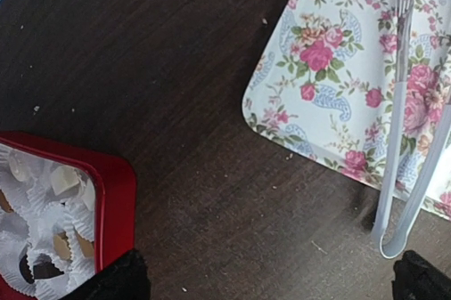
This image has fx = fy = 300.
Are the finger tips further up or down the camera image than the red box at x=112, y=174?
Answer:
In the camera image, the finger tips appear further down.
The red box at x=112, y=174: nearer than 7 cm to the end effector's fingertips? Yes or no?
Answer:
No.
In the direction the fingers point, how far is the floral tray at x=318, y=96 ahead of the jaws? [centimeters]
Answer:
Estimated 15.8 cm.
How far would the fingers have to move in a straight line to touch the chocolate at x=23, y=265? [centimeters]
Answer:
roughly 32.1 cm
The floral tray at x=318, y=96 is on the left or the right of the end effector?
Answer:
It's right for the floral tray at x=318, y=96.
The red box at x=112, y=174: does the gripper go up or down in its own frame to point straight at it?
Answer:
Move the gripper down.
